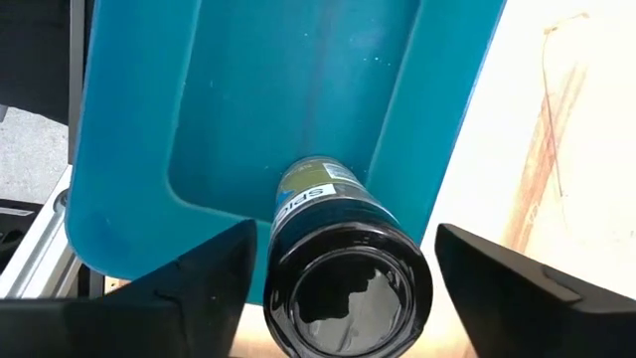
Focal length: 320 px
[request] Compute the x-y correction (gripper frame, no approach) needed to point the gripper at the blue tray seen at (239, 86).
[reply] Left by 5.2 centimeters, up by 4.2 centimeters
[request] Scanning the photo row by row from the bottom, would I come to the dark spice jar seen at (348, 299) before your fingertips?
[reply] Yes
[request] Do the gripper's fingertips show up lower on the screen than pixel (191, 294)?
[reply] No
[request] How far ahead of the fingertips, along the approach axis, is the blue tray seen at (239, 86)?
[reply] 8.0 centimeters
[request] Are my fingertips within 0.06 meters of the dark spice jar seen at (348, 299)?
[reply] Yes
